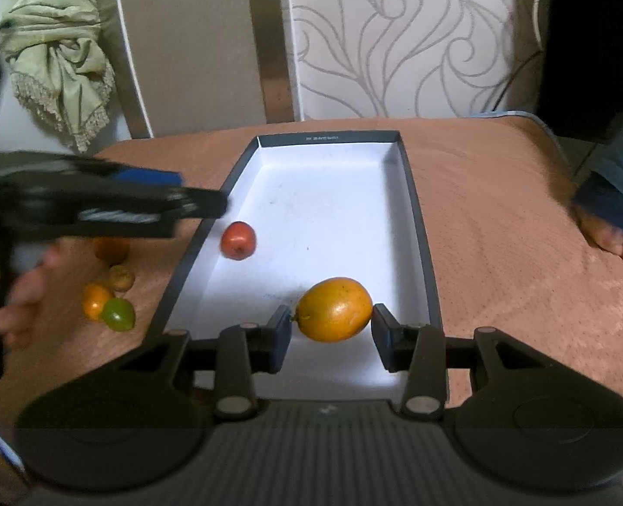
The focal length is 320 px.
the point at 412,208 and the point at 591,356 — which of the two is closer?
the point at 591,356

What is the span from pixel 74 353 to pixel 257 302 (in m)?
0.176

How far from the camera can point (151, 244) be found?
307 millimetres

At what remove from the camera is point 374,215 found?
302 millimetres

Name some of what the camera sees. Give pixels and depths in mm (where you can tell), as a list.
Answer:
- small red fruit (238, 239): 262 mm
- white floor (411, 192): 269 mm
- yellow-orange fruit (333, 309): 137 mm
- cloth (59, 57)

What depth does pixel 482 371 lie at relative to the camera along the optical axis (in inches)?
2.68

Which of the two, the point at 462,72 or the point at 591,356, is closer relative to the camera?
the point at 591,356

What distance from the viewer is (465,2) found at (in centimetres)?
39.6

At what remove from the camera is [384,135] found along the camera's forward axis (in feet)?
1.146

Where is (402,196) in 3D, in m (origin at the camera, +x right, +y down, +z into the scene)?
(0.089, -0.055, 0.303)

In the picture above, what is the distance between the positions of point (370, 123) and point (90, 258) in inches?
17.07

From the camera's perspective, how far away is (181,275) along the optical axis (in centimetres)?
22.2

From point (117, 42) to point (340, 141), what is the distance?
0.539 m

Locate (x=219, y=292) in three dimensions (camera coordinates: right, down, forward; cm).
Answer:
(-7.4, 3.2, 25.2)

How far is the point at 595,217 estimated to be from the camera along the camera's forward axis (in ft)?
0.759

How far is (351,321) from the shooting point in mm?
137

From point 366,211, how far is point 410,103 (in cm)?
38.5
